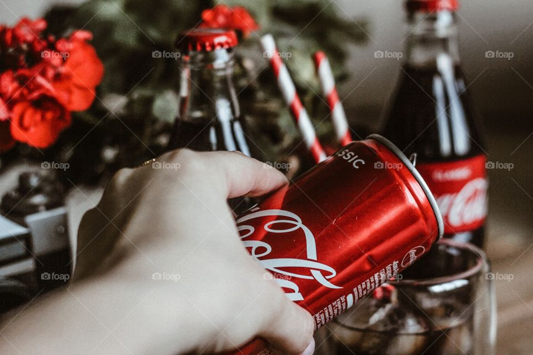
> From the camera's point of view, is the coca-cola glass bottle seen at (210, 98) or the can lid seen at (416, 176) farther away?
The coca-cola glass bottle.
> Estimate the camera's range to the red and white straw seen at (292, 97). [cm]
Around 42.7cm.
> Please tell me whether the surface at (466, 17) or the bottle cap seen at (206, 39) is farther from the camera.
The surface at (466, 17).
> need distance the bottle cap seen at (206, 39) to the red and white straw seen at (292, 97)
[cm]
Around 6.7cm.
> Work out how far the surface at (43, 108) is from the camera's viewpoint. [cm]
Around 43.9cm.
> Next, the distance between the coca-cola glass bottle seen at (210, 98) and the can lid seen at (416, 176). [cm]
Around 11.9cm.
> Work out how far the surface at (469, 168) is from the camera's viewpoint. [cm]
Around 44.2cm.
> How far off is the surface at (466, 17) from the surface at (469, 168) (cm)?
Around 20.5cm.
